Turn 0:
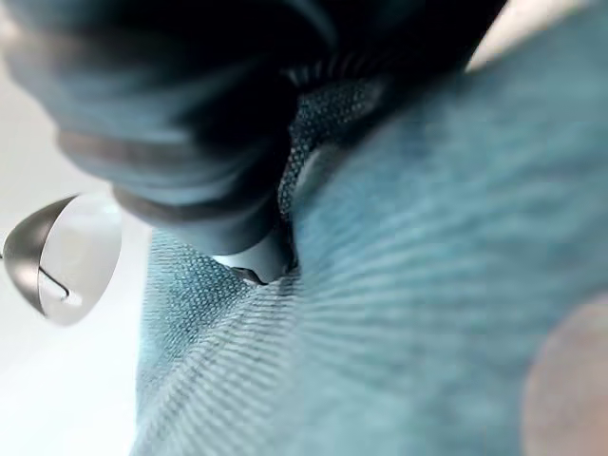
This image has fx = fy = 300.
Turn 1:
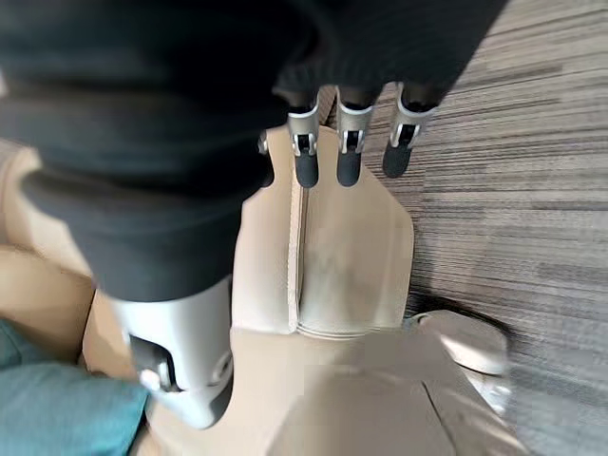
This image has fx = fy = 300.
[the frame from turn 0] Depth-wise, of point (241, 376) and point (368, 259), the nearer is point (368, 259).
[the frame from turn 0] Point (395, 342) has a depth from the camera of 0.06 metres.
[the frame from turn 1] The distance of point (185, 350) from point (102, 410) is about 0.47 metres.
